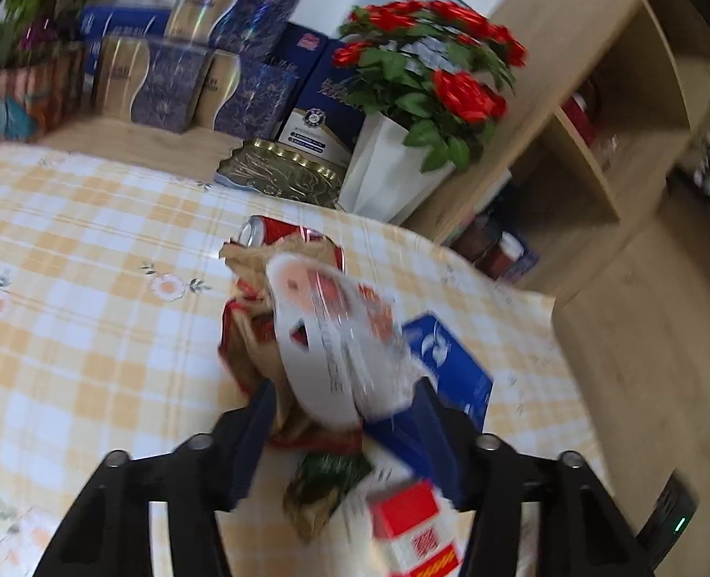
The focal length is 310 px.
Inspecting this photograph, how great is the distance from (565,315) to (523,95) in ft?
2.061

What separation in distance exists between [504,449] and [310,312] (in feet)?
0.430

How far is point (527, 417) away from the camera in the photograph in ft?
1.247

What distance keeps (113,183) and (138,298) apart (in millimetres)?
177

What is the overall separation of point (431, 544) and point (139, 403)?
0.236 meters

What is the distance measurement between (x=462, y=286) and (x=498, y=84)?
14.42 inches

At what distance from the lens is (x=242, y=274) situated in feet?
0.676

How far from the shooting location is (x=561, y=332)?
2.403 feet

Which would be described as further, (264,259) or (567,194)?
(567,194)

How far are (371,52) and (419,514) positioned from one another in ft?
1.577

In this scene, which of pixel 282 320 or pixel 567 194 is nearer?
pixel 282 320

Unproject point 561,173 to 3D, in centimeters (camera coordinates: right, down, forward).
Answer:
(60.5, -34.1, 70.0)

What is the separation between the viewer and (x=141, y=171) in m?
0.292

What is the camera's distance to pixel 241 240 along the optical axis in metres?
0.261

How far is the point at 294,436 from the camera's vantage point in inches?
6.72

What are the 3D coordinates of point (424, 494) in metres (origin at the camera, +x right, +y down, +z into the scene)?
(0.056, 0.160, 0.196)

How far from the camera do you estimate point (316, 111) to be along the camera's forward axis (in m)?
0.564

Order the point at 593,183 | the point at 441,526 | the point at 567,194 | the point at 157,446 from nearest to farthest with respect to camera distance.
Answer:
the point at 157,446 → the point at 441,526 → the point at 593,183 → the point at 567,194

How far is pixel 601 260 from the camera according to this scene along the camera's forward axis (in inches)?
24.29

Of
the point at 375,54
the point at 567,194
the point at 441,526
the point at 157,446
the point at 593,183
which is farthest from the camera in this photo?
the point at 567,194

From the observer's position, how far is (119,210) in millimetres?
241

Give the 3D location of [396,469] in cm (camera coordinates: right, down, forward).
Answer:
(3.6, 15.4, 22.7)

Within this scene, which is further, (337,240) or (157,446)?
(337,240)
